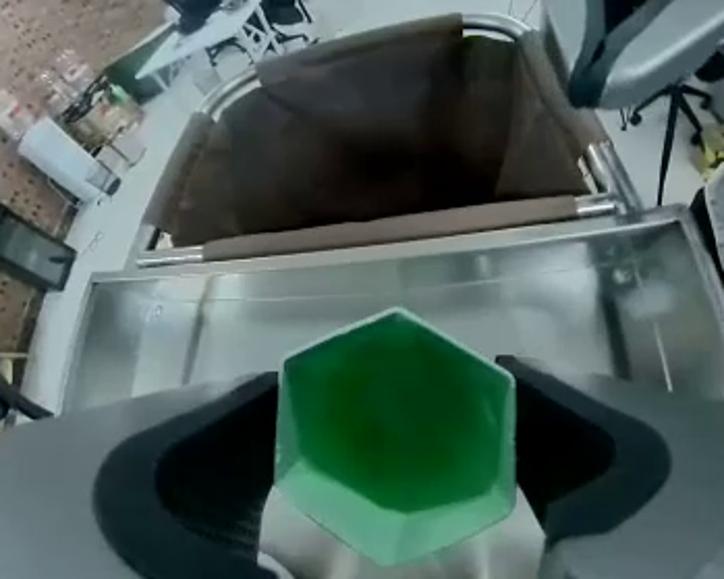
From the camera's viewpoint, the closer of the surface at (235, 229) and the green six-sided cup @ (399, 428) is the green six-sided cup @ (399, 428).
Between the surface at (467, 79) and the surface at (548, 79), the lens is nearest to the surface at (548, 79).
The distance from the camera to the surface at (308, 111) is 38.2 centimeters.
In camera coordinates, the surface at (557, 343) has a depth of 19.6 centimeters.
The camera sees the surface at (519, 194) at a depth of 31.2 centimeters.
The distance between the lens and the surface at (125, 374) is 26.3 centimeters.
